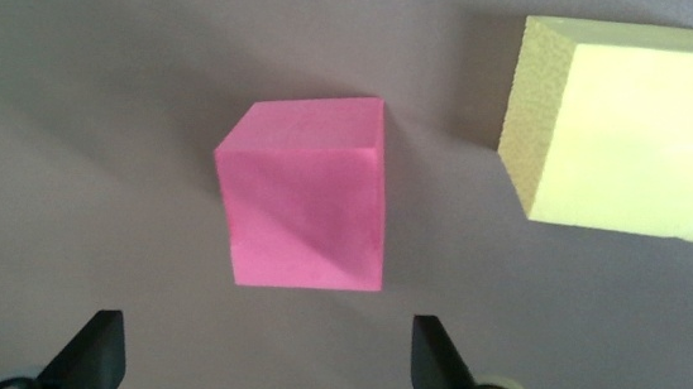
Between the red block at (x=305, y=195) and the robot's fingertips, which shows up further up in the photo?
the red block at (x=305, y=195)
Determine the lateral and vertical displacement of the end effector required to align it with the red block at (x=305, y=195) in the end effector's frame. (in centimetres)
1.2 to the right / 4.7 up
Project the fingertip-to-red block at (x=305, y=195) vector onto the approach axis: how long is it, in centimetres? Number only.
1.5
